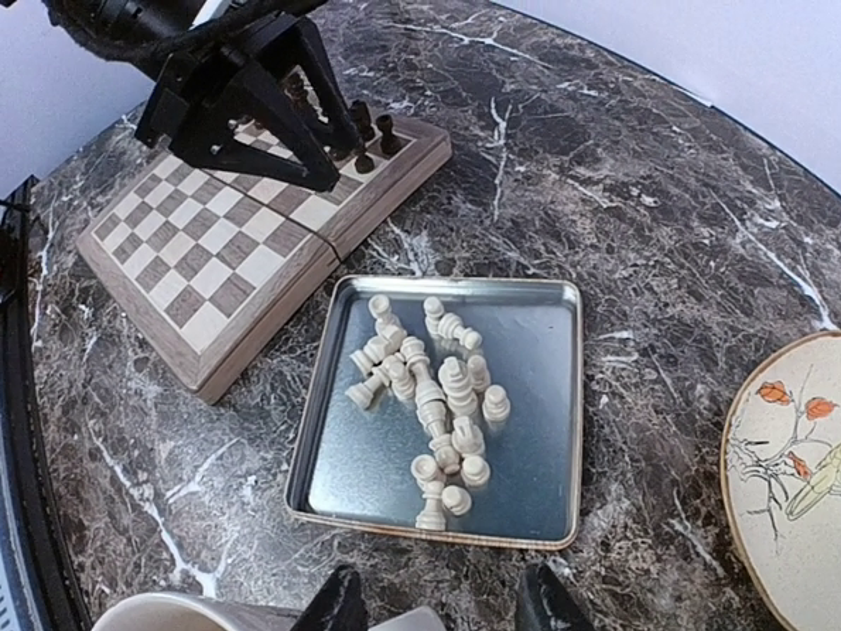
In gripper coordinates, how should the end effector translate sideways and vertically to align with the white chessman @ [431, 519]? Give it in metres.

The in-plane displacement from the gripper axis to the white chessman @ [431, 519] amounts to 0.005 metres to the left and 0.101 metres down.

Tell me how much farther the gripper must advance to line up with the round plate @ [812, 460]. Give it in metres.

Still 0.115 metres.

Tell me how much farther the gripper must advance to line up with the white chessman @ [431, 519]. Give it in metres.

Still 0.115 metres.

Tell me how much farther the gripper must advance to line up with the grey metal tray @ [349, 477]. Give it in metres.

Still 0.155 metres.

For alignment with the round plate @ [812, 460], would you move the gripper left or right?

It's right for the round plate @ [812, 460].

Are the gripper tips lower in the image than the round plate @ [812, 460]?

Yes.

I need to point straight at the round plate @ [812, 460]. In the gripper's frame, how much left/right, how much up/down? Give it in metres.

To line the gripper up with the round plate @ [812, 460] in its own frame, it should move 0.227 metres to the right and 0.078 metres down.

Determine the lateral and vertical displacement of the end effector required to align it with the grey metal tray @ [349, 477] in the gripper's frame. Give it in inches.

The gripper should go 2.2 inches to the left and 4.2 inches down.

